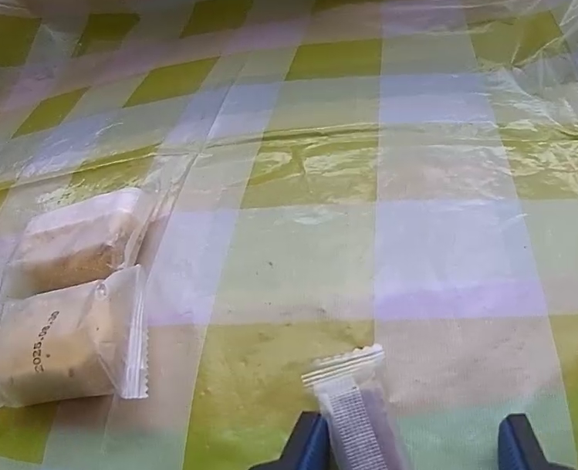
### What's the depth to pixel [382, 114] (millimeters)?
228 mm

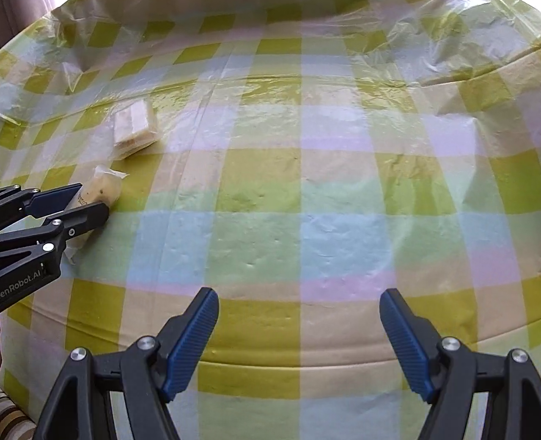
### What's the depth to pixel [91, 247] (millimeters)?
164 mm

